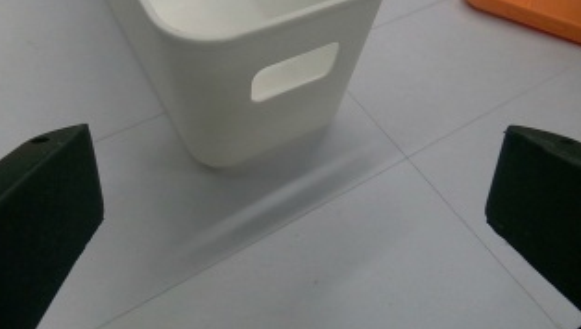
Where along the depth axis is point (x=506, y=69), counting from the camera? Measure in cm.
~27 centimetres.
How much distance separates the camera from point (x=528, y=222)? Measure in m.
~0.08 metres.
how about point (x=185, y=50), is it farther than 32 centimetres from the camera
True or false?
False.
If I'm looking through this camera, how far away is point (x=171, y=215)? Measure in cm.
~19 centimetres.
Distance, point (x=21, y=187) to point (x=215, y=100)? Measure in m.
~0.10 metres.
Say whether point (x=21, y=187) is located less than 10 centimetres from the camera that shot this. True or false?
True.
